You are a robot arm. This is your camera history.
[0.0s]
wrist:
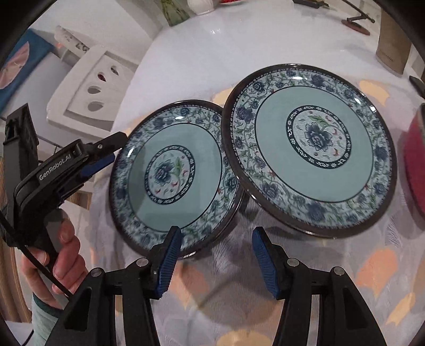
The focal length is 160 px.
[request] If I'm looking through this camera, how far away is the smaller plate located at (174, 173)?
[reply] It's roughly 17.0 cm from the lens.
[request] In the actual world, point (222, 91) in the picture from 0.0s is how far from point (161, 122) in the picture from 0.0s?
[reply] approx 8.5 cm
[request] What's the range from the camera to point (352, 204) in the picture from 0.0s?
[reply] 9.6 cm, roughly.
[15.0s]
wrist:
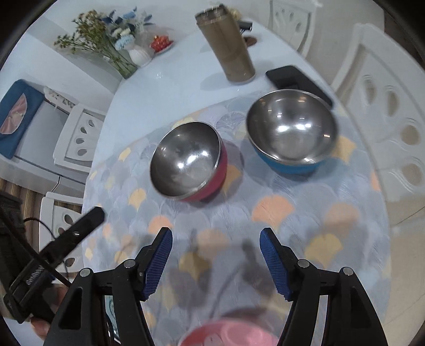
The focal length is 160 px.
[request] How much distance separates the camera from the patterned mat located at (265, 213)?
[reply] Approximately 21.3 cm.
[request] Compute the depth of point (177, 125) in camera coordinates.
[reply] Around 32.6 cm.
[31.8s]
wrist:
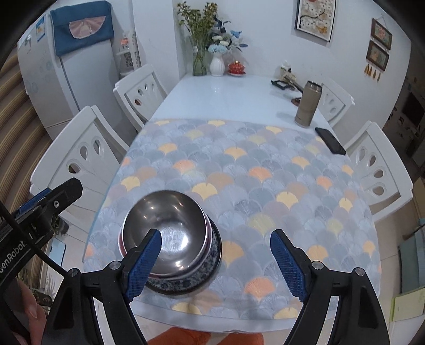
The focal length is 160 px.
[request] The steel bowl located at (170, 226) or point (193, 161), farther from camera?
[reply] Point (193, 161) is more distant.
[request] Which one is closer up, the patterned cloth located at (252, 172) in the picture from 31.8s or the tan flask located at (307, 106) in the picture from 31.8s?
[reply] The patterned cloth, I think.
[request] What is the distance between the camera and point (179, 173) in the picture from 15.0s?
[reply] 26.6 cm from the camera.
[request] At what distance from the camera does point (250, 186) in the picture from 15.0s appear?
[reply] Approximately 23.2 cm.
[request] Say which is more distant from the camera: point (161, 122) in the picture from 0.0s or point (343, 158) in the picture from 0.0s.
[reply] Probably point (161, 122) in the picture from 0.0s.
